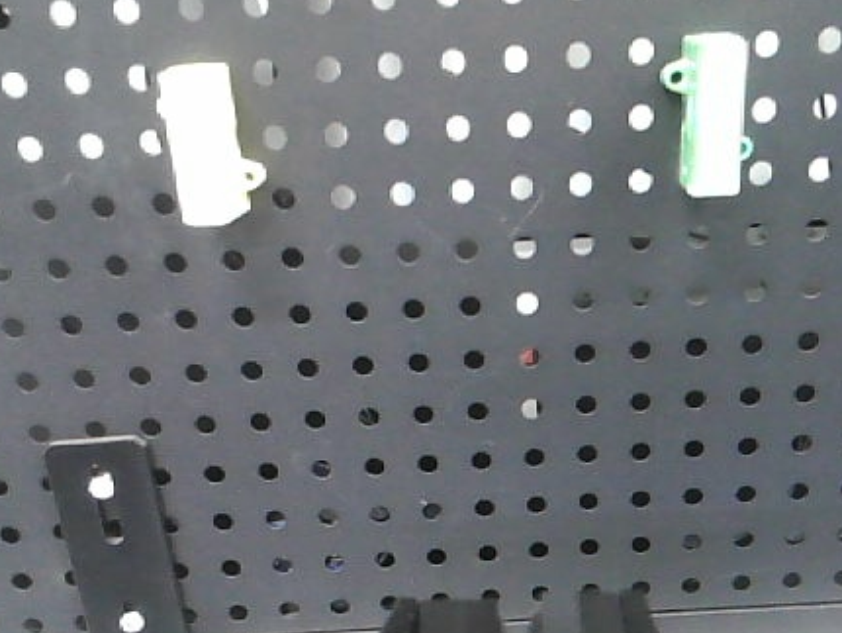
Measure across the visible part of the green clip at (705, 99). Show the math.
Real size ≈ 4.0 cm
Edge pixels: (704, 34), (707, 196)
Apparent size = √((707 - 704)² + (196 - 34)²) = 162 px
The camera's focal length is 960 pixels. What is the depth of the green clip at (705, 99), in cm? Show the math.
Depth = focal length · real size / apparent size = 960 · 4.0 / 162 = 23.7 cm
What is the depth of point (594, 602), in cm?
10.6
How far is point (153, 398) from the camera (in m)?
0.279
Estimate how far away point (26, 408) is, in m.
0.279
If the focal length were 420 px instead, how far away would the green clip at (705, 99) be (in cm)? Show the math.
Depth = focal length · real size / apparent size = 420 · 4.0 / 162 = 10.4 cm
